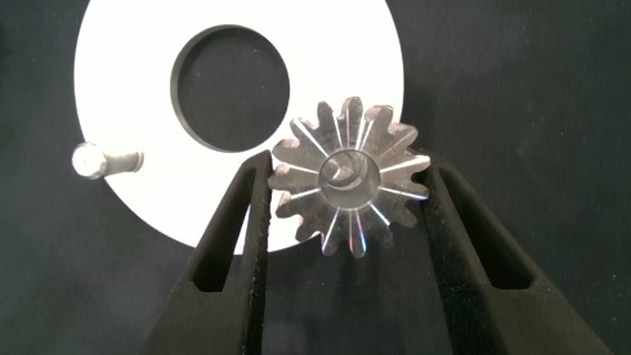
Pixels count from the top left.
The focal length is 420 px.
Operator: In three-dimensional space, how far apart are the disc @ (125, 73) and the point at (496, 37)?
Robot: 14.9 cm
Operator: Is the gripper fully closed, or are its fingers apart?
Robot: Partly open, fingers apart
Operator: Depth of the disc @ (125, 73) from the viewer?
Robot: 17.3 cm
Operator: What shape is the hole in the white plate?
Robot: Round
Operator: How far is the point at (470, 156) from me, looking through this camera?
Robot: 16.7 cm
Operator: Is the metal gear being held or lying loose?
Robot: Held by the gripper
